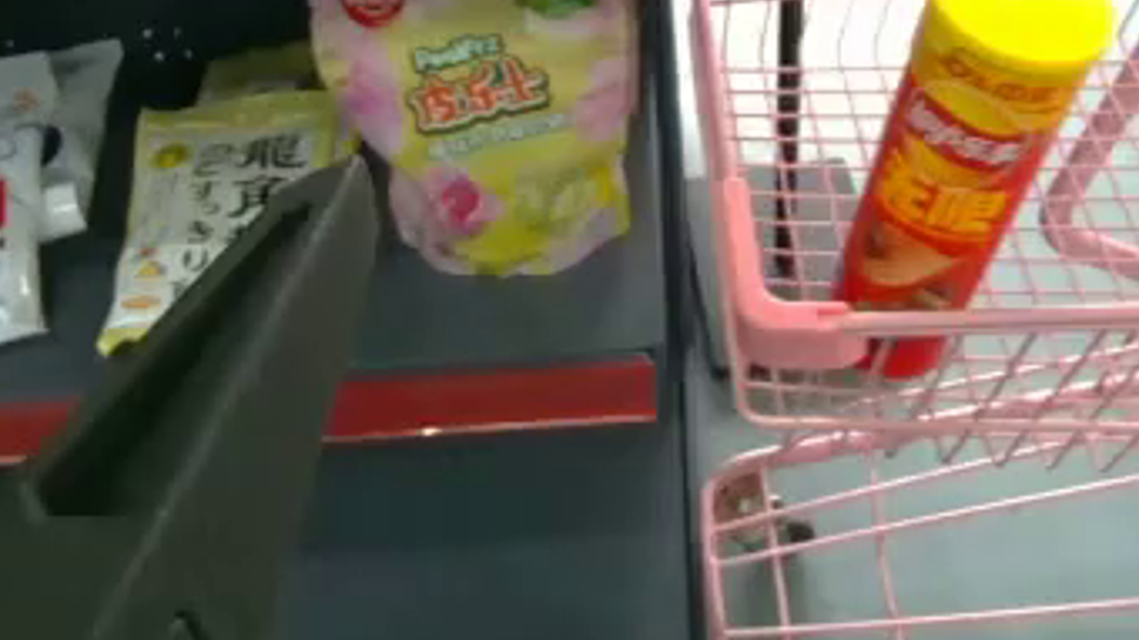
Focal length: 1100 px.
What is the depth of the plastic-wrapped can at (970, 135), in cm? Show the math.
Physical size: about 5.8 cm
Endpoints: (892, 110), (1039, 157)
Size in the image = sqrt((1039 - 892)^2 + (157 - 110)^2) = 154 px
Depth = focal length * physical size / size in the image = 1100 * 5.8 / 154 = 41.4 cm
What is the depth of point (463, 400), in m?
0.67
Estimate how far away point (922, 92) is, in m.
0.41
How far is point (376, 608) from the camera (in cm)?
96.3
